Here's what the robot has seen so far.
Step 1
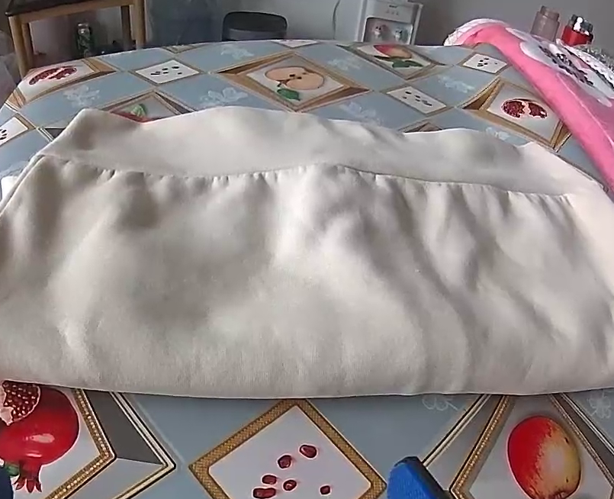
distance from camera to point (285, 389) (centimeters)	21
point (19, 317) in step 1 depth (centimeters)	20
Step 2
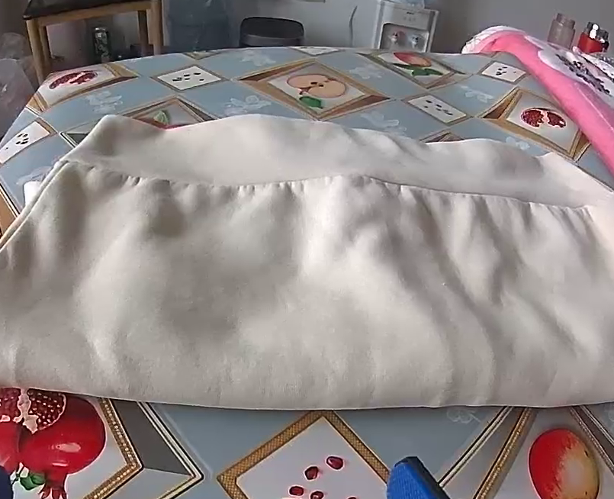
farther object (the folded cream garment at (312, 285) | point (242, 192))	point (242, 192)
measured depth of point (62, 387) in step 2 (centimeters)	19
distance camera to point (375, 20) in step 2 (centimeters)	172
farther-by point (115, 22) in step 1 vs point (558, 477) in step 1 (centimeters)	145
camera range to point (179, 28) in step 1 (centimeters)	167
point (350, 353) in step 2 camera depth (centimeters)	22
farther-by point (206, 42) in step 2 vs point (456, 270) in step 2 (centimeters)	145
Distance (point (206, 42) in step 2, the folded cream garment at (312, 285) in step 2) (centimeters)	174
